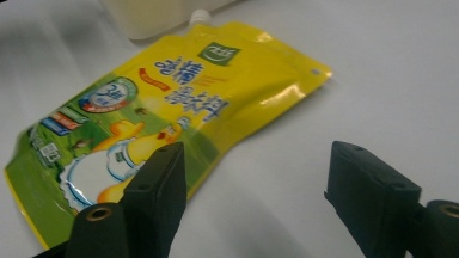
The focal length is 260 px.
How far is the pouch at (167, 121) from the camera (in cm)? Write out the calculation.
True size: about 19.7 cm
Edge pixels: (26, 219), (282, 43)
Size in pixels = sqrt((282 - 26)^2 + (219 - 43)^2) = 311 px
Distance from the camera = focal length * true size / size in pixels = 260 * 19.7 / 311 = 16.5 cm
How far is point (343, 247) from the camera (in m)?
0.126
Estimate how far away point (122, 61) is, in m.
0.242
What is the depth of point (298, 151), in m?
0.161
